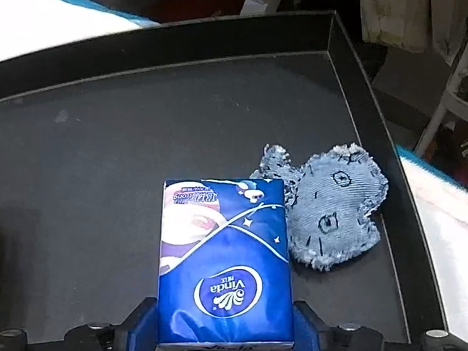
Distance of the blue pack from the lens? 134 mm
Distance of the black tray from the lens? 241 mm
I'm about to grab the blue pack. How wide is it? 43 mm
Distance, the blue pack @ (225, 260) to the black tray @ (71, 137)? 158 mm
